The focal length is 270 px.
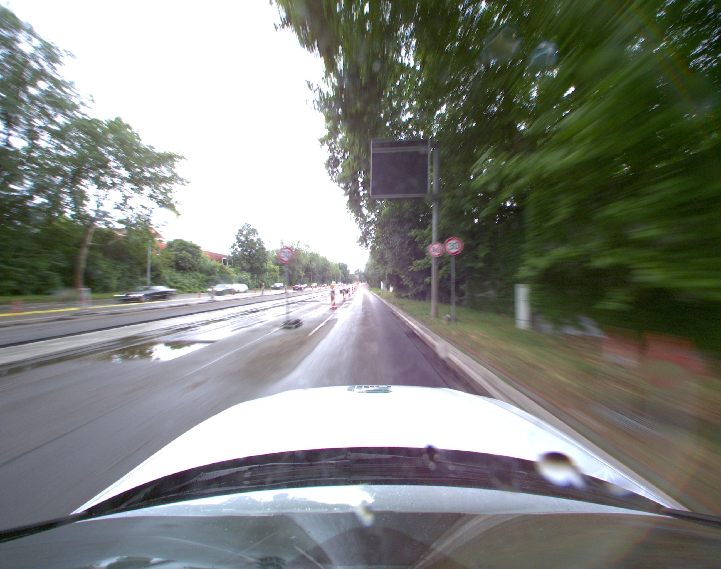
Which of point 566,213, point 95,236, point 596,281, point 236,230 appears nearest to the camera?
point 566,213

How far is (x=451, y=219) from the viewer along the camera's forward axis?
40.1 ft

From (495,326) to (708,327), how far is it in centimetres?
390

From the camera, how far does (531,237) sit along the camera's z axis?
7974 mm

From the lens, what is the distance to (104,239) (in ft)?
89.3

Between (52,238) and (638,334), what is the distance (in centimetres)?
3879

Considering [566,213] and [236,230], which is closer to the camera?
[566,213]

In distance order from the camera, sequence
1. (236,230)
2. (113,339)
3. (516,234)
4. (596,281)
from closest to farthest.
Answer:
(596,281), (113,339), (516,234), (236,230)

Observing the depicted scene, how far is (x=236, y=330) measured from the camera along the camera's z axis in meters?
9.29

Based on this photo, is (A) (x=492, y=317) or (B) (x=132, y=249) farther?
(B) (x=132, y=249)

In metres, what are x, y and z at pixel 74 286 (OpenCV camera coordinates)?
(-26.17, 0.30, 24.27)

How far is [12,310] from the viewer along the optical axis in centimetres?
1487

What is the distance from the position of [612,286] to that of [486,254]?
463cm

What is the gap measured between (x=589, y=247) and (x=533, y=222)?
2548mm

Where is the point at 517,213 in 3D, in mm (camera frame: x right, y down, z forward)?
(5904, -2672, 10467)

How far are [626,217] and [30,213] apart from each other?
35.0 metres

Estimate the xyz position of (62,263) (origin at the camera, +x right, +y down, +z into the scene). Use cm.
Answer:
(-2583, -166, 2299)

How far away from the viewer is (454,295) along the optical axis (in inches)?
682

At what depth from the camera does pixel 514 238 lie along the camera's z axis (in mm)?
11169

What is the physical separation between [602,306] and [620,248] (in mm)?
1352

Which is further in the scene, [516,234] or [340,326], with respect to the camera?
[516,234]

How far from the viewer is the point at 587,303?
7.27 metres

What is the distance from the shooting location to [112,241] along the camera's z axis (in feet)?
89.4
